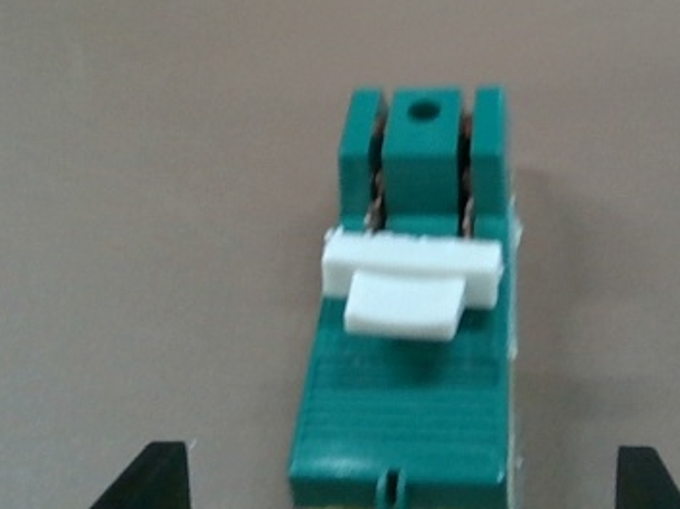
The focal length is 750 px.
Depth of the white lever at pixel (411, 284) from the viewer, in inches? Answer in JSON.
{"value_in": 6.1}
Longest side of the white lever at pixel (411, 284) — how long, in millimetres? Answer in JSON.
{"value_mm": 37}
